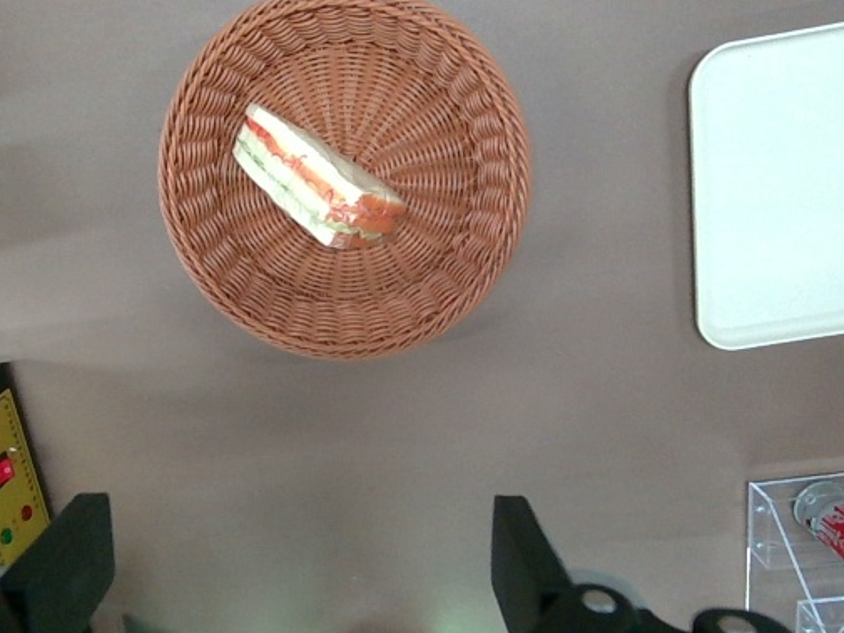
For a straight-on approach to the basket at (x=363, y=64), what lateral and vertical repositioning does the gripper need first (centimeters)? Digits only. Positive means left and up.
-2.1, 17.9
How much reach is still needed along the approach axis to get level with the basket (centimeters)? Digits only.
39.7
